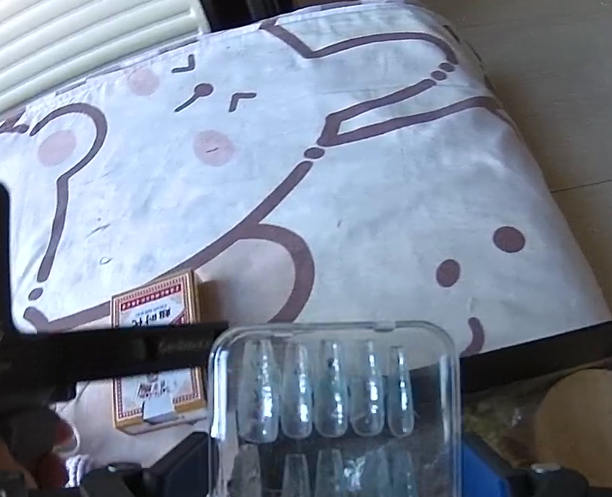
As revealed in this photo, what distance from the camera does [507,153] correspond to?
319 mm

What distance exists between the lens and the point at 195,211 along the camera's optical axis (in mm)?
339

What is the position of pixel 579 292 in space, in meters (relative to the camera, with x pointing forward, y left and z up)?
(0.259, -0.145, -0.021)

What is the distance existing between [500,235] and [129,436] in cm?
23.0

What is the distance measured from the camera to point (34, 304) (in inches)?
12.70

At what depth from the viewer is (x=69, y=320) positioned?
1.014ft

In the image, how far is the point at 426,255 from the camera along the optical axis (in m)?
0.288

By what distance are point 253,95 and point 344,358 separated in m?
0.307

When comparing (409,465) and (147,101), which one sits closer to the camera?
(409,465)

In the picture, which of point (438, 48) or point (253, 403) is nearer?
point (253, 403)

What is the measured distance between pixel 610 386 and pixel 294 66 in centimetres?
31.6

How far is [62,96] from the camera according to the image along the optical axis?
462 millimetres

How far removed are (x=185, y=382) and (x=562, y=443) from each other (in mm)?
183

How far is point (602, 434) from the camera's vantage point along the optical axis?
0.651ft

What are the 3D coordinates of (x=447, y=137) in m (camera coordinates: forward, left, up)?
(0.334, -0.090, 0.073)

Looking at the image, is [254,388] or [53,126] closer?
[254,388]

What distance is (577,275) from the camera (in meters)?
0.267

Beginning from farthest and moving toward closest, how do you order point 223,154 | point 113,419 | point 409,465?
point 223,154, point 113,419, point 409,465

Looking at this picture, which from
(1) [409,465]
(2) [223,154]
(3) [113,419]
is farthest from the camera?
(2) [223,154]

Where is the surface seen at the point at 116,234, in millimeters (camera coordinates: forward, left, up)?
(343, 126, 11)

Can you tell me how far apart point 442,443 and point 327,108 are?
0.292 meters

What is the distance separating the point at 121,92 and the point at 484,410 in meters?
0.385

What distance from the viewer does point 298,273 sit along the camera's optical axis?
29.6 cm
